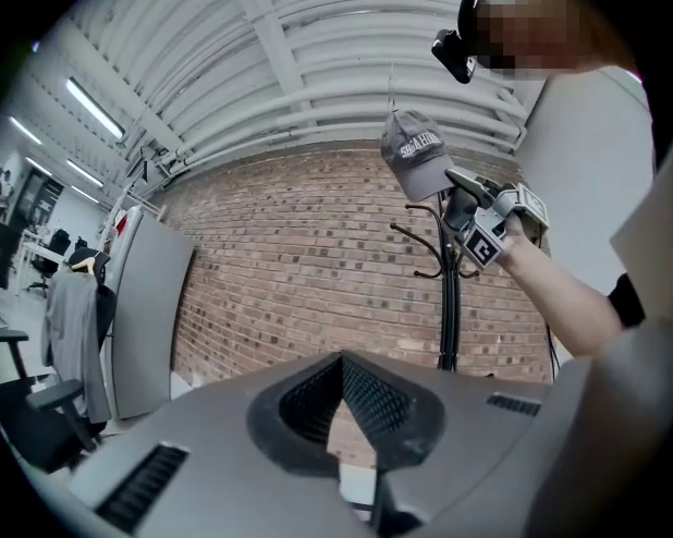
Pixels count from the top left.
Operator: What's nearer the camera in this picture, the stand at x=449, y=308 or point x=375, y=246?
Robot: The stand at x=449, y=308.
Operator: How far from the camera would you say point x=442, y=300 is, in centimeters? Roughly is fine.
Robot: Point x=442, y=300 sits about 46 centimeters away.
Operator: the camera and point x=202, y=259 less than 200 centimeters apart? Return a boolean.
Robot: True
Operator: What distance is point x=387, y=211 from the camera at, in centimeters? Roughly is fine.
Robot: It's about 91 centimeters away.
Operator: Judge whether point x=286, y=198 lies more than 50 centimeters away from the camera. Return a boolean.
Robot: True
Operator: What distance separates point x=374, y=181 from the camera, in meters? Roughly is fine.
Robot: Approximately 1.00 meters.
